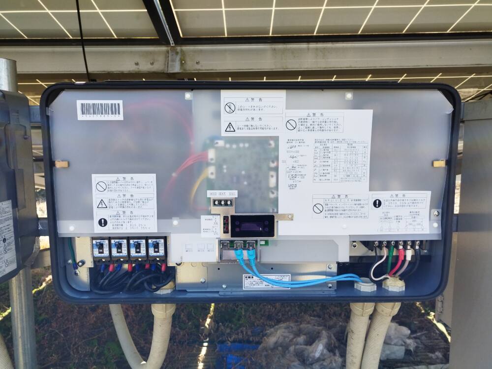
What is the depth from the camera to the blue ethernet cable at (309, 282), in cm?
73.4
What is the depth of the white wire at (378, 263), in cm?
73.9
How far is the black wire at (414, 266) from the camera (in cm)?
74.4
